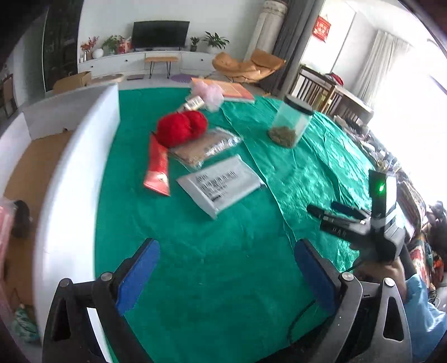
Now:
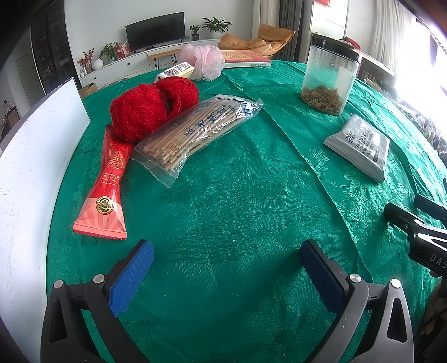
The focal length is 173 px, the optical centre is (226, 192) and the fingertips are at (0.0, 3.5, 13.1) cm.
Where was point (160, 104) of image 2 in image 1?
[189, 129]
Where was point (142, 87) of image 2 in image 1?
[180, 116]
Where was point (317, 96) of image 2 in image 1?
[279, 134]
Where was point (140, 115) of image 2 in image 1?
[180, 134]
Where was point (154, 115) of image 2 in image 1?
[185, 135]
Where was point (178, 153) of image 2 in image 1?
[199, 159]
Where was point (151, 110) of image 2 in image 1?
[185, 132]
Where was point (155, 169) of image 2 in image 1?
[186, 164]
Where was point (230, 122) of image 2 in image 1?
[225, 148]
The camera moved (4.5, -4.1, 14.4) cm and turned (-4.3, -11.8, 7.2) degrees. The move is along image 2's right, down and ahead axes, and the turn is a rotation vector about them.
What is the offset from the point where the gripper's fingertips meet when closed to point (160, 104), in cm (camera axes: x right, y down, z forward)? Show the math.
Same point in image 1: (189, 129)
Lens distortion: too large to triangulate
Depth by eye ~ 15.1 cm
Right of the camera ~ -6.7 cm
Down from the camera ~ -9.0 cm
Offset = (right, down, depth) - fingertips = (-6.7, -9.0, 15.1) - (0.0, 3.5, 13.1) = (-6.7, -12.5, 2.0) cm
If I closed now, would that point be between the fingertips? no
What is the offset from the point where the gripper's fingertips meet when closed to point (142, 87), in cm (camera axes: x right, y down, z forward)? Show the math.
Same point in image 1: (180, 116)
Lens distortion: too large to triangulate
Depth by eye ~ 13.7 cm
Right of the camera ~ -8.6 cm
Down from the camera ~ -10.7 cm
Offset = (right, down, depth) - fingertips = (-8.6, -10.7, 13.7) - (0.0, 3.5, 13.1) = (-8.6, -14.2, 0.6) cm
If I closed now, would that point be between the fingertips? no
